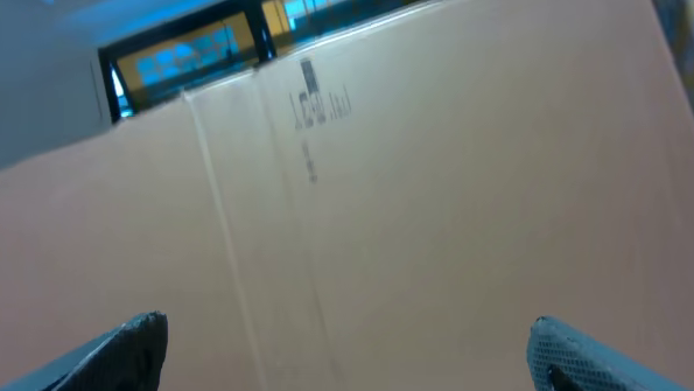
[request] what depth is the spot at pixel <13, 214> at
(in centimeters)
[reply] approximately 78.7 centimeters
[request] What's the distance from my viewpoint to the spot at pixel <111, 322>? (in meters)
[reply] approximately 0.734 meters
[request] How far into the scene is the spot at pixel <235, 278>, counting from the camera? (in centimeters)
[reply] approximately 69.4 centimeters
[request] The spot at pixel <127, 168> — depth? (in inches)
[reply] approximately 29.3 inches
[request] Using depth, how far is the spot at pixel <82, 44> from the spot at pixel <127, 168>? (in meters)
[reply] approximately 2.248 meters
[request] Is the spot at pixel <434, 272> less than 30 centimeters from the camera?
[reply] nope
